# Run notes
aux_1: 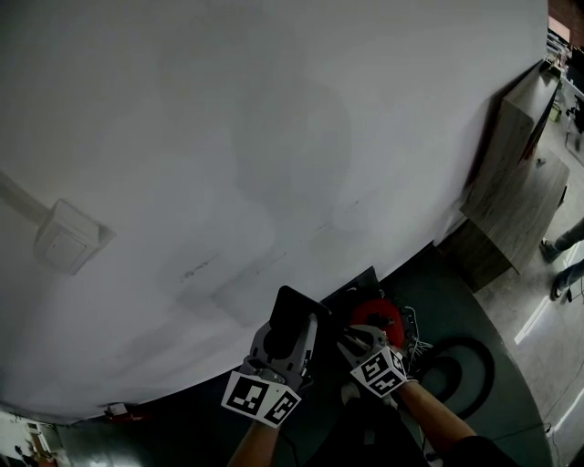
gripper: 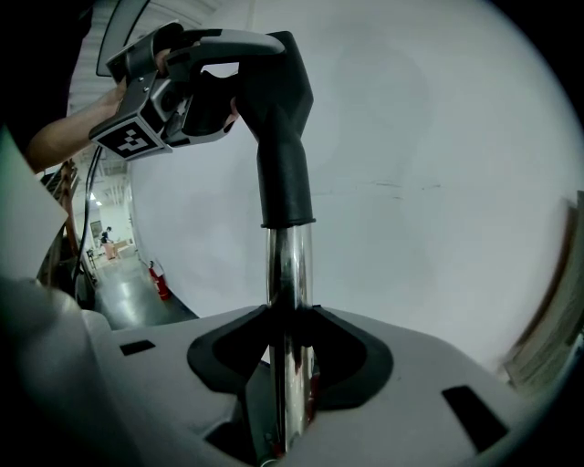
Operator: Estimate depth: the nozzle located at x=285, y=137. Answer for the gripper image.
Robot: 8.7cm
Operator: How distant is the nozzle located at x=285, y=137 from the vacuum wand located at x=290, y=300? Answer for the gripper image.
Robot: 11.8cm
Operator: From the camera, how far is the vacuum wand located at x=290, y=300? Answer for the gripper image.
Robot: 9.3cm
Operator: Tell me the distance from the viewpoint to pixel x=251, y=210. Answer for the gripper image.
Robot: 37.9cm
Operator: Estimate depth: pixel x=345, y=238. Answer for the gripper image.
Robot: 29.0cm
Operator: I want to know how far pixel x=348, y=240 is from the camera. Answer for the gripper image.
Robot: 28.8cm
